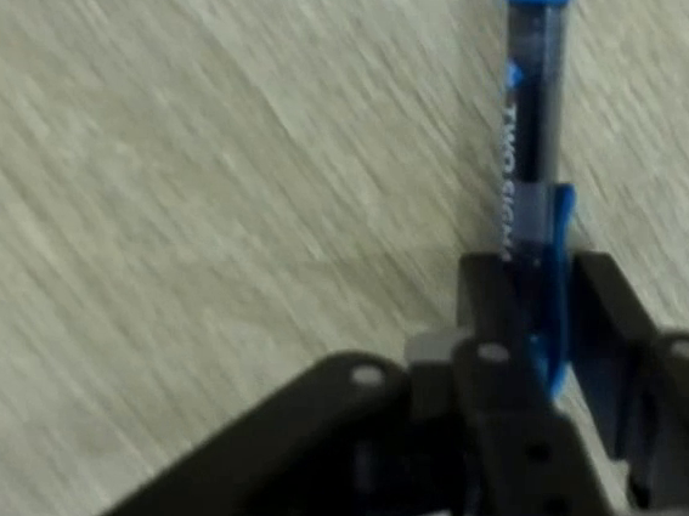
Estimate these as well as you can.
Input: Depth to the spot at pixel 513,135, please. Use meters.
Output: I'd estimate 0.152 m.
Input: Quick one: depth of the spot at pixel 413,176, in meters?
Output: Roughly 0.163 m.
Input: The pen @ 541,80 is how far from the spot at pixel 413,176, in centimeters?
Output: It's about 2.9 cm.
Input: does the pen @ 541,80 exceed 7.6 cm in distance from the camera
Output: Yes.
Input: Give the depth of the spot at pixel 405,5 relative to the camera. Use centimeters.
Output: Roughly 15.3 cm from the viewpoint.
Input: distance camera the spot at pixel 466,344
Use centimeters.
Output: The camera is 13.2 cm from the spot at pixel 466,344.
